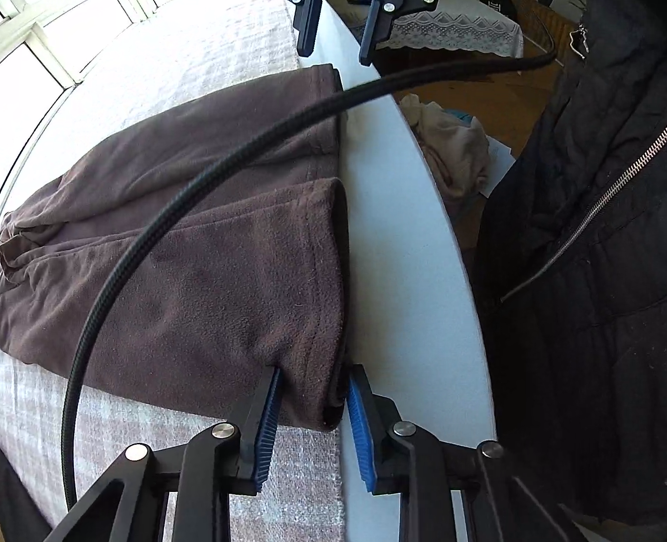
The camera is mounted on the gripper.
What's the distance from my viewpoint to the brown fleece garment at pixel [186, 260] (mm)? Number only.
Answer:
140
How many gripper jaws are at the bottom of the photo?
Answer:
There are two gripper jaws at the bottom.
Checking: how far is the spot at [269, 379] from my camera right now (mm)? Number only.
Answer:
104
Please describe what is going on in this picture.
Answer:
A gripper is holding the edge of a folded dark brown fabric item lying on a white table partly covered by a pale checked cloth. A black cable arcs across the view, and someone or something in a black zippered garment is at the right. Windows are visible at the upper left, and a cluttered room with a lace-edged cloth is in the background.
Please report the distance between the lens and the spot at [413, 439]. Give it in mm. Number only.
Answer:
71
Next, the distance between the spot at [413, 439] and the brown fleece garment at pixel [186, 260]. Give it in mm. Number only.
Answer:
134
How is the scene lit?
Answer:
Bright daylight from the windows, darker on the right
